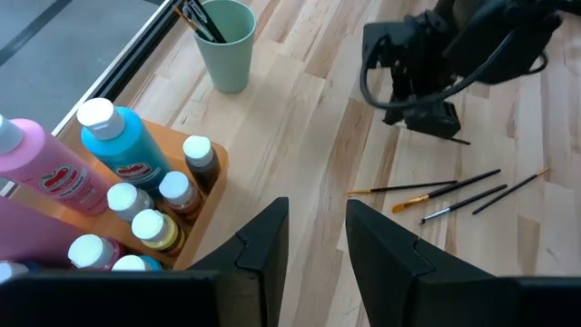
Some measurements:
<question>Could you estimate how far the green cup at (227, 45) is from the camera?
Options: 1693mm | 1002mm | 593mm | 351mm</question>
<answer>351mm</answer>
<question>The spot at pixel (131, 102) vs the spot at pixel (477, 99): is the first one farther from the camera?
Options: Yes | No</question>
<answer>No</answer>
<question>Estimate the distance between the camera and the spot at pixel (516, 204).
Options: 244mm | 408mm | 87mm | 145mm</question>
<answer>408mm</answer>
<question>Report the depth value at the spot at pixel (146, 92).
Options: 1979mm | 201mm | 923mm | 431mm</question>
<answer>431mm</answer>
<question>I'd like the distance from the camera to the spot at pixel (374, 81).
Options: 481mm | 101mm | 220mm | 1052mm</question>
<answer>481mm</answer>
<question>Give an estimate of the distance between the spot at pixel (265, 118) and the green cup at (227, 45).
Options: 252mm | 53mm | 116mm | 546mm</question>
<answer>116mm</answer>
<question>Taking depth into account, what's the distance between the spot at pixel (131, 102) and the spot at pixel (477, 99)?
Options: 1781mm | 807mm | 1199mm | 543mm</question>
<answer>543mm</answer>
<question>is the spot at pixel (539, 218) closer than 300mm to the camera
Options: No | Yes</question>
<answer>No</answer>
